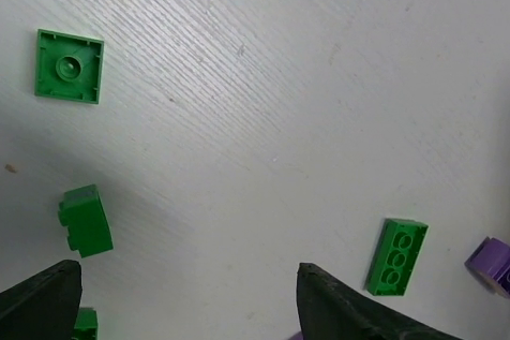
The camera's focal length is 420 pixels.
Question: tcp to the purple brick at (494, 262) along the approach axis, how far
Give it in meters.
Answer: Moving straight along its axis, the tool tip reaches the level of the purple brick at (494, 262) after 0.124 meters.

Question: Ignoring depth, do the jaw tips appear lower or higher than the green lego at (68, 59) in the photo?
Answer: In the photo, the jaw tips appear lower than the green lego at (68, 59).

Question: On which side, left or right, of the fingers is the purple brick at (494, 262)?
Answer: To bring the tool in line with the purple brick at (494, 262), nudge it right.

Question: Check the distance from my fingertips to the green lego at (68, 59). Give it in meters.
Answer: From the fingertips, the distance to the green lego at (68, 59) comes to 0.139 meters.

